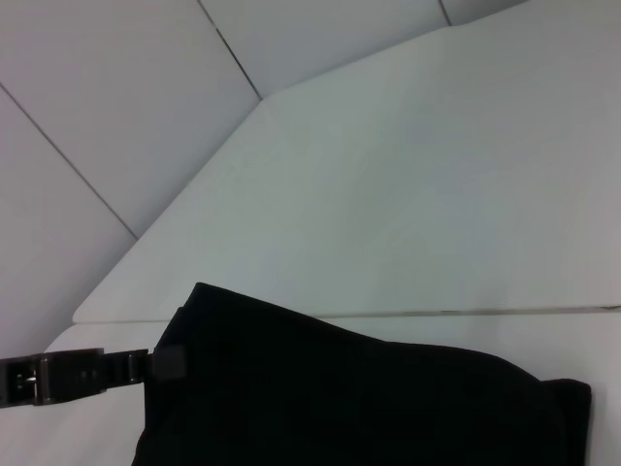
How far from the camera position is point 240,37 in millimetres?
1036

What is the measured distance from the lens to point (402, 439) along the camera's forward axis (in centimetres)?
34.0

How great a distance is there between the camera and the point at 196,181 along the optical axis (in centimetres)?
96.4

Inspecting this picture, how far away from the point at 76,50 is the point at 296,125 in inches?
13.06

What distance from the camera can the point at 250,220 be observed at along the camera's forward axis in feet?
2.390

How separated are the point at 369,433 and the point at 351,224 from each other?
0.267m

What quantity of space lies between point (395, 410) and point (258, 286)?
0.869ft

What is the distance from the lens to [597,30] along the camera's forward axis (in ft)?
2.076

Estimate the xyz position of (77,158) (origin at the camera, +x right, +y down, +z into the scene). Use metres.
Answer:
(-0.342, -0.109, 0.849)

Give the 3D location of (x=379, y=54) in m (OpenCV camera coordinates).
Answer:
(0.104, -0.293, 0.963)

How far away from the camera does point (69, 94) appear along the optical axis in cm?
83.9

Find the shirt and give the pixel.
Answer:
(369, 408)

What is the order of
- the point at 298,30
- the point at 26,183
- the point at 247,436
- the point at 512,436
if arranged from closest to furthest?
the point at 512,436, the point at 247,436, the point at 26,183, the point at 298,30

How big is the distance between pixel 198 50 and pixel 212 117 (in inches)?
4.44

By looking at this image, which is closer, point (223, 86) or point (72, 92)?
point (72, 92)

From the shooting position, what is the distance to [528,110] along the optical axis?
581 mm

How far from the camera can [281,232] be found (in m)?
0.657

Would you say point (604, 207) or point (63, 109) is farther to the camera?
point (63, 109)
